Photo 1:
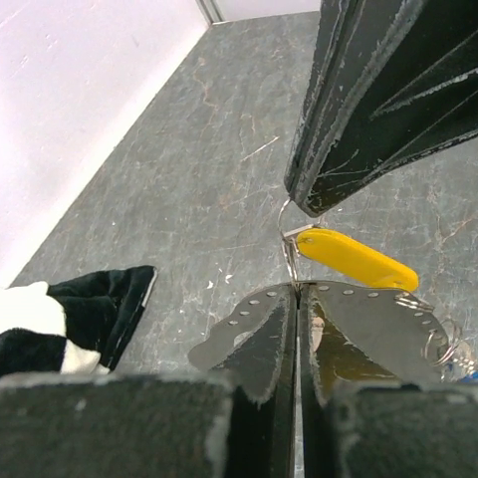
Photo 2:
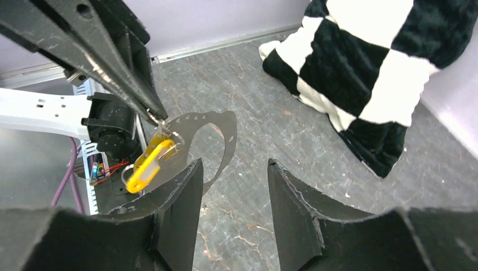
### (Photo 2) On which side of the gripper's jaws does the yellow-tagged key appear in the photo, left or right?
Left

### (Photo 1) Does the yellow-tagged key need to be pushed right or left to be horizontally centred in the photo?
Left

